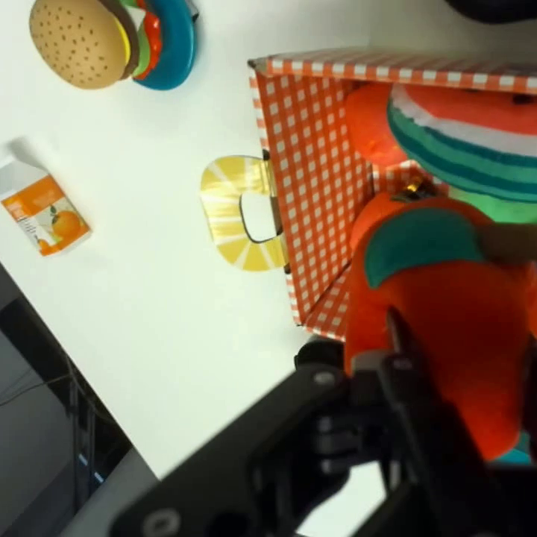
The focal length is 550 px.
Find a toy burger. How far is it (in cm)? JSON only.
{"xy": [78, 45], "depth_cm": 35.1}
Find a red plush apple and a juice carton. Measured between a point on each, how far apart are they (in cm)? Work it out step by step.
Red plush apple: pixel (466, 298), depth: about 14.8 cm
Juice carton: pixel (44, 209), depth: about 56.1 cm
Offset in the image plane: about 35.0 cm
Depth offset = 56.1 - 14.8 = 41.3 cm
Total distance = sqrt(offset in the image plane^2 + depth offset^2) = sqrt(35.0^2 + 41.3^2) = 54.1 cm
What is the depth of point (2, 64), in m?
0.496
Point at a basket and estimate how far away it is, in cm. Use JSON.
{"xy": [315, 149], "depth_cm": 32.4}
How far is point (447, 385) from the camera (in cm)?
13.4
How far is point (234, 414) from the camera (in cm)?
71.8
